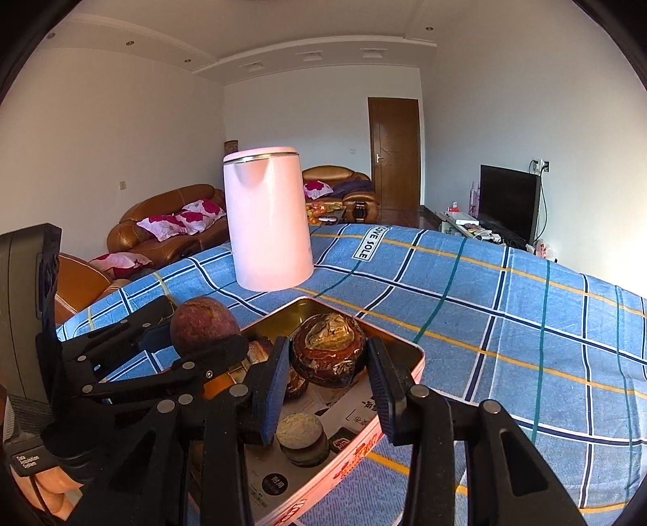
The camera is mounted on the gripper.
### How far is the wrinkled brown fruit at [328, 352] from where the picture was taken?
11 cm

### How far is pixel [428, 99] from where the picture was taken?
293 cm

### How far is the tray at [404, 350] from where the picture was taken?
20 cm

### How far is pixel [395, 265] from where the picture was taken?
39 cm

### How far is pixel [429, 85] from where the picture was taken?
274 cm

### How far is pixel [346, 204] from where the picture was taken?
312 cm

